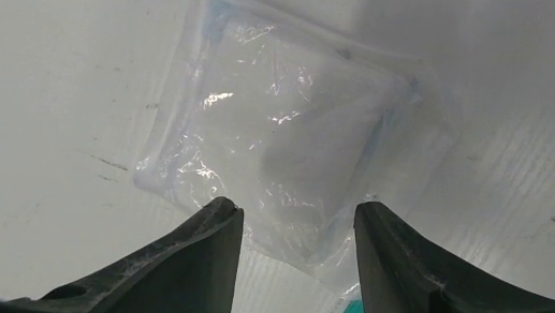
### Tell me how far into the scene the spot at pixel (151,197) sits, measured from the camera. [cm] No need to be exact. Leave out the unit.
21

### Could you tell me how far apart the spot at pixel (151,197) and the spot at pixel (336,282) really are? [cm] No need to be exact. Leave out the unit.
9

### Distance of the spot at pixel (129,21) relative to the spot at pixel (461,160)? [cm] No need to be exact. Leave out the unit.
14

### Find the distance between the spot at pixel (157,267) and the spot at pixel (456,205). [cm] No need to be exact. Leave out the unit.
12

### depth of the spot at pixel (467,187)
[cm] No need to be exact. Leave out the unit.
17

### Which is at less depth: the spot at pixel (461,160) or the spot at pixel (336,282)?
spot at pixel (461,160)

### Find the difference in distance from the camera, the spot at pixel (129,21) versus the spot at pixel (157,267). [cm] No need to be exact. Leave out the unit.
10

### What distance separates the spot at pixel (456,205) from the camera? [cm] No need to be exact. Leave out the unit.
17

